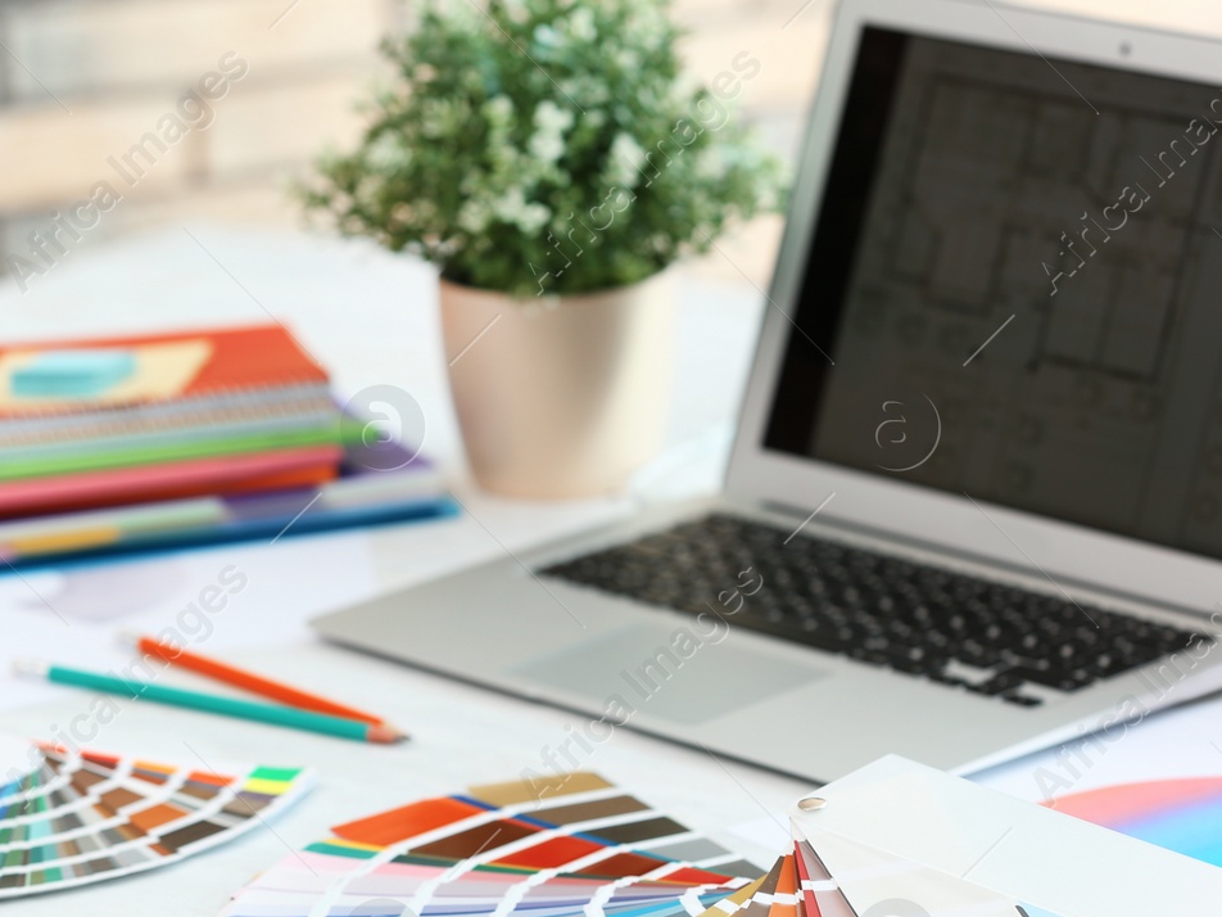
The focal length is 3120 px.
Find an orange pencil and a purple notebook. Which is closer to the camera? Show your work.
Orange pencil: at (261, 685), depth ~ 111.0 cm
Purple notebook: at (7, 543), depth ~ 123.2 cm
Comparison: 111.0 < 123.2
Closer: orange pencil
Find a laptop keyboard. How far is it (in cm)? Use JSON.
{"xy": [882, 606], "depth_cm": 115.1}
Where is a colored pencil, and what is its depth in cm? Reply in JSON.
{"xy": [208, 703], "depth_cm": 109.6}
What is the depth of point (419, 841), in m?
0.99
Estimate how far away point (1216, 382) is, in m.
1.15
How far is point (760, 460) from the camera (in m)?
1.26
